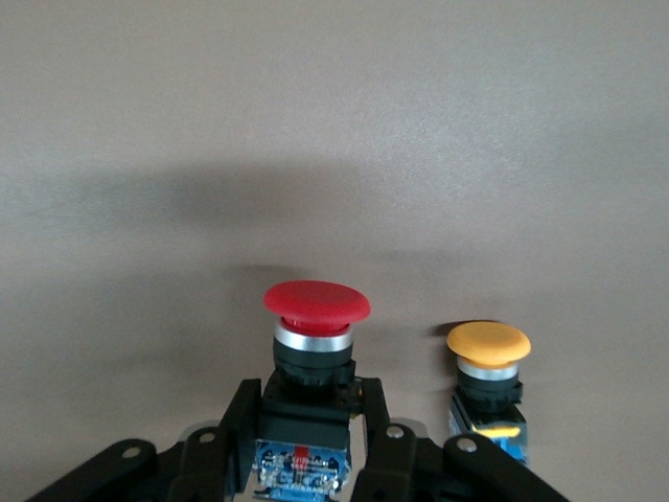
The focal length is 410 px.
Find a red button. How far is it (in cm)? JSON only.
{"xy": [312, 307], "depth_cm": 13.5}
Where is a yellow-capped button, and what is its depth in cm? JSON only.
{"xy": [491, 345], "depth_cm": 19.2}
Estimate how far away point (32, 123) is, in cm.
19.6
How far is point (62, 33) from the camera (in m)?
0.188
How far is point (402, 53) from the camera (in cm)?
19.1
